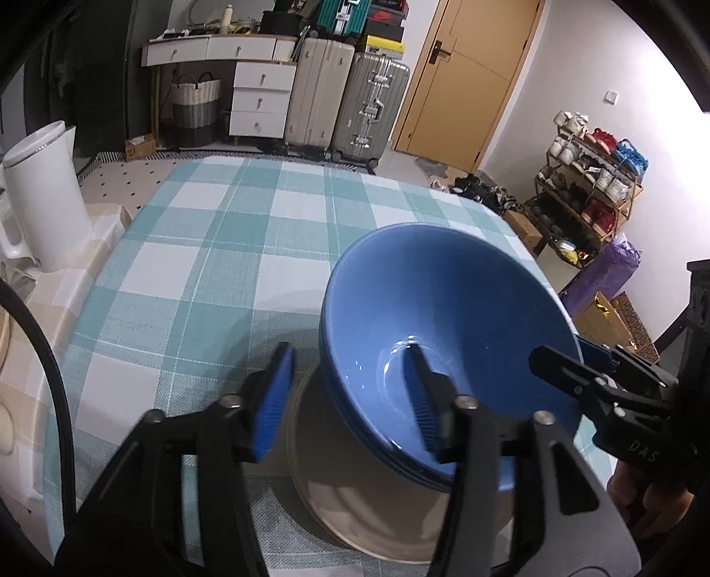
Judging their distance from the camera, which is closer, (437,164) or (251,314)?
(251,314)

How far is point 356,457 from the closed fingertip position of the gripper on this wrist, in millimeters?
106

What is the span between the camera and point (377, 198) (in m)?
0.552

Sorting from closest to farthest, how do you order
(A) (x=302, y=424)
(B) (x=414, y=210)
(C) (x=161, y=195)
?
(A) (x=302, y=424) → (C) (x=161, y=195) → (B) (x=414, y=210)

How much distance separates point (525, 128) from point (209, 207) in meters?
3.064

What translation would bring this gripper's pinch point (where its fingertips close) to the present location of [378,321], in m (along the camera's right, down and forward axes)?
(0.023, -0.003, 0.060)

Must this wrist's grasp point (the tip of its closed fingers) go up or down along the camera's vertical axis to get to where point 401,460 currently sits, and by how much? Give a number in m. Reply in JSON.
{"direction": "down", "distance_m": 0.031}

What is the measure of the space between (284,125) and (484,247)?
1980 millimetres

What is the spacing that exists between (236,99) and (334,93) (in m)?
0.704

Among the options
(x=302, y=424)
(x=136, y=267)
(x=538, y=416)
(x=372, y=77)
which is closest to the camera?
(x=538, y=416)

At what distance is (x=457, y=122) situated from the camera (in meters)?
2.391

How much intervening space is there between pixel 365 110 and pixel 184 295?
1.928m

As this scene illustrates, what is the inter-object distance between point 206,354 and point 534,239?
2.143 meters

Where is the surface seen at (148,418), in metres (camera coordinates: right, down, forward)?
(-0.064, 0.046, 0.061)

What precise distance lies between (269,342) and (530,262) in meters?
0.599

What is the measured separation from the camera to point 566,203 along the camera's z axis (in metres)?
1.468

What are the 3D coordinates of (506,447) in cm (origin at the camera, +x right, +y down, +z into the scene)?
(5.0, 5.4, 6.2)

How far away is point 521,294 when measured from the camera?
7.49 inches

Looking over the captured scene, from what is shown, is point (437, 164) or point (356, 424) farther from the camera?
point (437, 164)

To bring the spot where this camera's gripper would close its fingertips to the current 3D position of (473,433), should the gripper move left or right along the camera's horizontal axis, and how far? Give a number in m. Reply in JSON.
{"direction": "right", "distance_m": 0.036}

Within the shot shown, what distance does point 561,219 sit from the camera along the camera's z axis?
162.3cm

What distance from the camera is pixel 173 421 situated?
6.5 cm

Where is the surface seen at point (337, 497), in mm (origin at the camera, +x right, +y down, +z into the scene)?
(-6, 155, 144)

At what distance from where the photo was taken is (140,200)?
1.180 meters

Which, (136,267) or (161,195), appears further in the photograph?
(161,195)

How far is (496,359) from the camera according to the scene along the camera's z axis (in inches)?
7.57

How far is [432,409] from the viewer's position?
79mm
